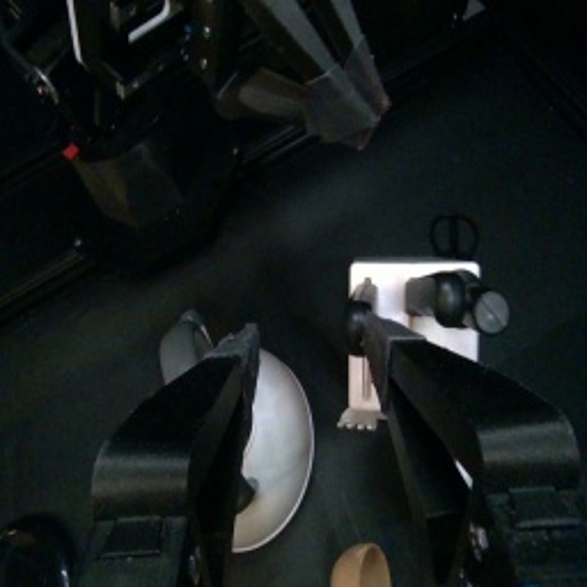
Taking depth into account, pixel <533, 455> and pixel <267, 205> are 14.5 inches apart.
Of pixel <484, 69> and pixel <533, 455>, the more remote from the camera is pixel <484, 69>.
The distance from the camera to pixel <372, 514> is 11.0 inches.
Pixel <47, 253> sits 17.4 inches from the camera.
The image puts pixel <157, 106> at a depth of 13.7 inches.
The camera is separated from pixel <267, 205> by 16.4 inches.
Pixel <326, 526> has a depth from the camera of 11.1 inches.
